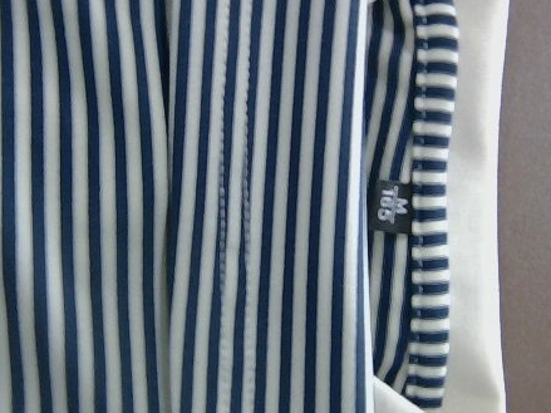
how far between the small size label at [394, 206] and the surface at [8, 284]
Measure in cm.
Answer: 10.2cm
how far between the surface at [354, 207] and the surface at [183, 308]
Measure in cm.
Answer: 5.0cm
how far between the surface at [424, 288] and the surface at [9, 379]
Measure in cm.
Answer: 11.1cm
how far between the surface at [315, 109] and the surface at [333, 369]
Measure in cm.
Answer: 6.6cm
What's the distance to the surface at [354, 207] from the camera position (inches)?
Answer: 5.8in
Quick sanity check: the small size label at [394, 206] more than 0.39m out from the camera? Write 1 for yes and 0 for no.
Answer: 0
